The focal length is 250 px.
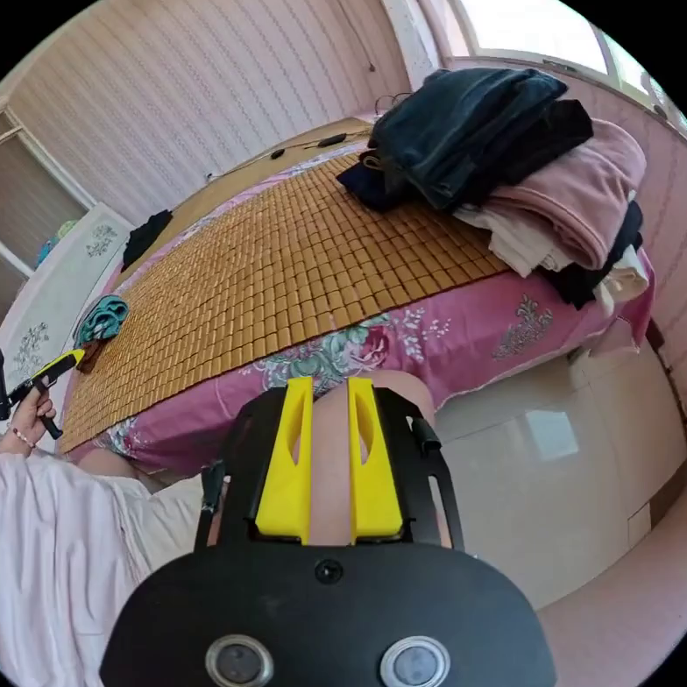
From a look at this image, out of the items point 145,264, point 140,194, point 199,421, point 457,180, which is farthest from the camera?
point 140,194

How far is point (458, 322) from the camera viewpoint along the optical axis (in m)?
0.346

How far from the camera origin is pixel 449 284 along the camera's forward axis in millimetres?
358

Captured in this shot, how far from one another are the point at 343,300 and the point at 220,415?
0.979 ft

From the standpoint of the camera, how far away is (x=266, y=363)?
38.9cm

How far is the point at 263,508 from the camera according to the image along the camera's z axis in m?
0.056

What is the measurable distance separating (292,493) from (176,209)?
2.202 meters

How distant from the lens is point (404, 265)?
406 millimetres

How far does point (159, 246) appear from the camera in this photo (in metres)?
1.106

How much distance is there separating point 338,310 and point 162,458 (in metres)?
0.558

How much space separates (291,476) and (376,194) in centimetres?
58.6

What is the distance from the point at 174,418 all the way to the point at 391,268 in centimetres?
50.6

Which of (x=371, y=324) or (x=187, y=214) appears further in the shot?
(x=187, y=214)

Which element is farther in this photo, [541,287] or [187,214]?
[187,214]

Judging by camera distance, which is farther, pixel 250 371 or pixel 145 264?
pixel 145 264

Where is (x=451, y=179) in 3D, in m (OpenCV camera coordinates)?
(0.165, -0.254, 0.315)

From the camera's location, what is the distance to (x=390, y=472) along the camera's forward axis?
2.67 inches

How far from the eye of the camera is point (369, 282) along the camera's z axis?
16.08 inches

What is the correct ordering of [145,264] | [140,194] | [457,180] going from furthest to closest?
[140,194], [145,264], [457,180]

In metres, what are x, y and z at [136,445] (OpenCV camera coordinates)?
(-0.518, 0.237, 0.440)

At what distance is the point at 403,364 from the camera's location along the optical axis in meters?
0.359

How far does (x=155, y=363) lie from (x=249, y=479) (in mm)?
626

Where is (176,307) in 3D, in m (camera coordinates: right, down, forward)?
(-0.478, -0.119, 0.611)
